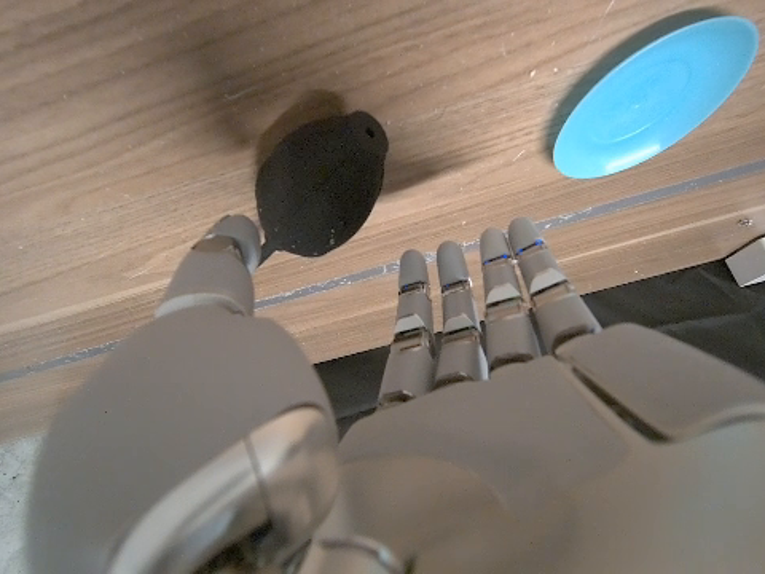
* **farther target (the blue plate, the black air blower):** the blue plate
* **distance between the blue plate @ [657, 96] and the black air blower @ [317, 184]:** 193 millimeters
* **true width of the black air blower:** 58 millimeters
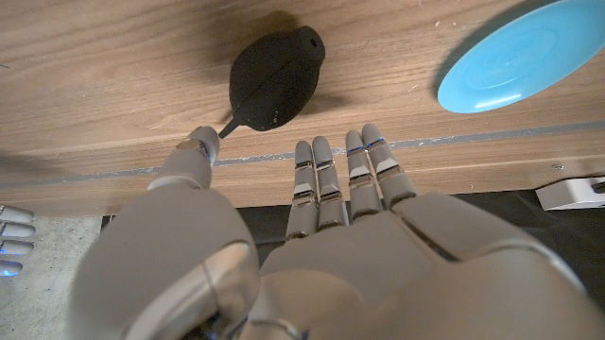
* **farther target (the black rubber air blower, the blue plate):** the blue plate
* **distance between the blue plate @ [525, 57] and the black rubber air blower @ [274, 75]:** 190 millimeters
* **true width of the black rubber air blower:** 56 millimeters
